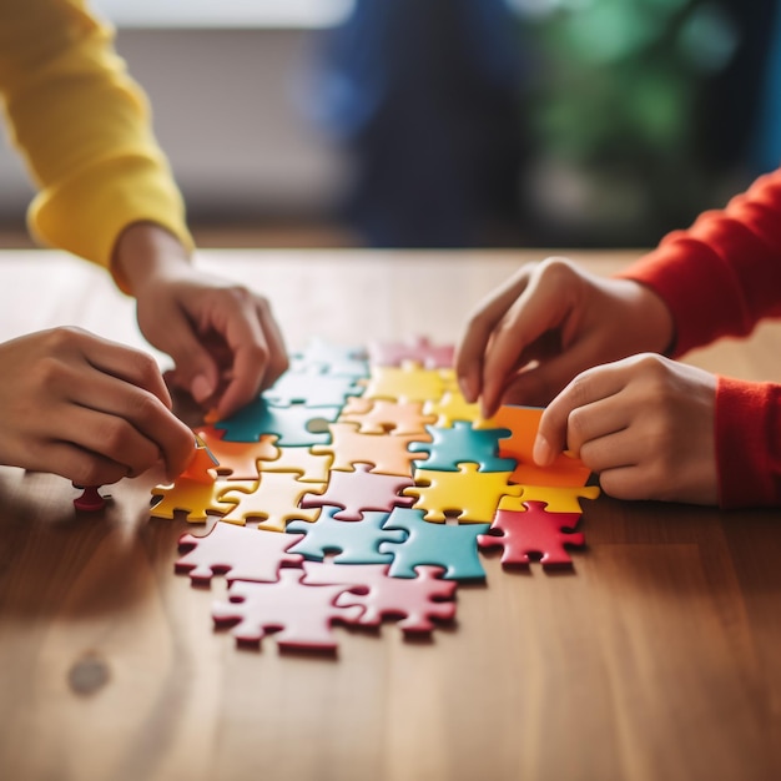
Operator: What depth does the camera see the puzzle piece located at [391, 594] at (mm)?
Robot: 711 millimetres or so.
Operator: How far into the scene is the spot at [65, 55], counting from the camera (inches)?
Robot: 39.4 inches from the camera.
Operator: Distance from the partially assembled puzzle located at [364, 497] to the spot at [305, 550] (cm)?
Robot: That's roughly 5.1 centimetres.
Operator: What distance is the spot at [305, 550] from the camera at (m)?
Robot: 0.736 metres from the camera.
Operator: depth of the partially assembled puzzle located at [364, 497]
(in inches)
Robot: Estimated at 30.5 inches.
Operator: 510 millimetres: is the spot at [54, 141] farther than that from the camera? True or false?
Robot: true
